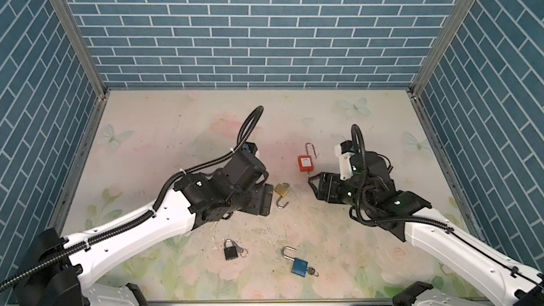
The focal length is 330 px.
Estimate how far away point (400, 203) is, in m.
0.609
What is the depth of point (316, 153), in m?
1.056
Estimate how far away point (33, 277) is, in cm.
44.2
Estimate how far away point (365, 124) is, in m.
1.151
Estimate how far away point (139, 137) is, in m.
1.095
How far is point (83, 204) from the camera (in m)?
0.947
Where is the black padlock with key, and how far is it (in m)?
(231, 250), 0.855 m
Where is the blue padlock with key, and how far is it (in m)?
(301, 267), 0.829 m
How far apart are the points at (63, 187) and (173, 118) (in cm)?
40.0
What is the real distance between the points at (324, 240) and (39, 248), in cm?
67.9
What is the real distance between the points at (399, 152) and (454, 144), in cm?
17.5
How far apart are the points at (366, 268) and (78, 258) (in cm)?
69.3
